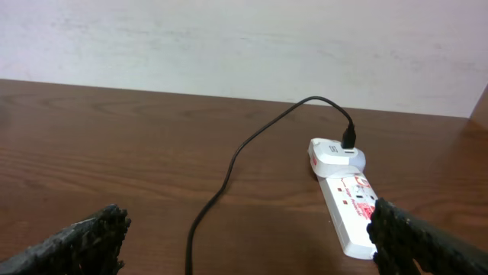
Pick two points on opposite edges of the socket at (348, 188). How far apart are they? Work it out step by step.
Physical size ≈ 15.5 cm
Edge pixels: (330, 139), (373, 256)
Apparent size = sqrt((373 - 330)^2 + (256 - 139)^2) = 125 px
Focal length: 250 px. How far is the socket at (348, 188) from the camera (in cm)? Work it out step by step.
Distance from the camera = focal length * physical size / apparent size = 250 * 15.5 / 125 = 31.0 cm
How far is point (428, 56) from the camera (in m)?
0.55
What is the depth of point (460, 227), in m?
0.31
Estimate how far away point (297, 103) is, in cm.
57.2
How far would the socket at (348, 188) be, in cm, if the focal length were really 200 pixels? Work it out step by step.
Distance from the camera = focal length * physical size / apparent size = 200 * 15.5 / 125 = 24.8 cm
